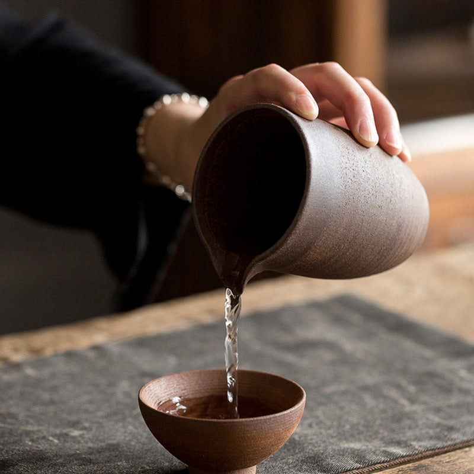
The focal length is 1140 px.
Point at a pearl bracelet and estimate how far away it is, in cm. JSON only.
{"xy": [141, 138], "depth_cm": 65.2}
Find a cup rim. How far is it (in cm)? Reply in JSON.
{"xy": [224, 420], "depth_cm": 42.1}
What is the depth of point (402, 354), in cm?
60.1
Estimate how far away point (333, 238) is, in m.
0.437
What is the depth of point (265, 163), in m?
0.492
